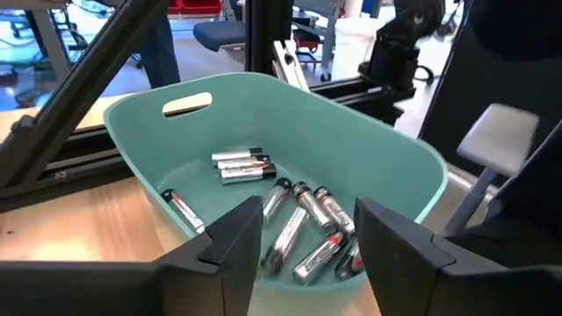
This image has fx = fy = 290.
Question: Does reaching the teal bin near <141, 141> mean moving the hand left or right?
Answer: left

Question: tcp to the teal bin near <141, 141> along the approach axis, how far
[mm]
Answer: 109 millimeters

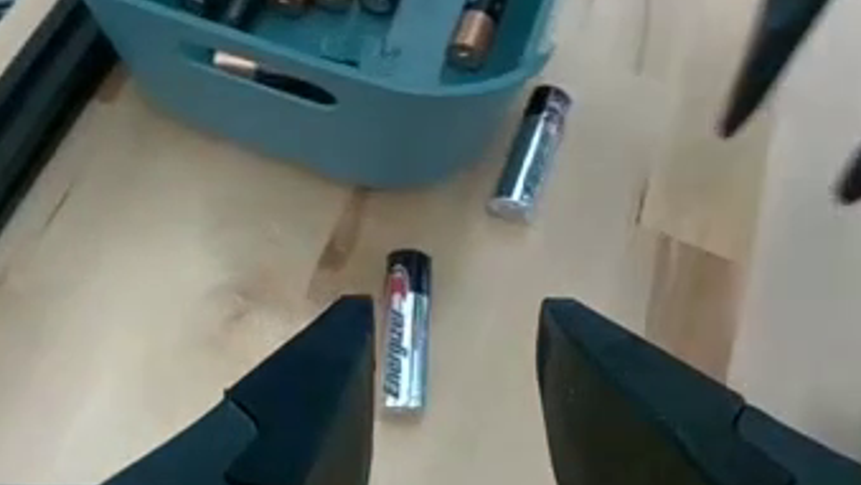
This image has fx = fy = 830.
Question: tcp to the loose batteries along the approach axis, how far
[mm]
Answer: 115 millimeters

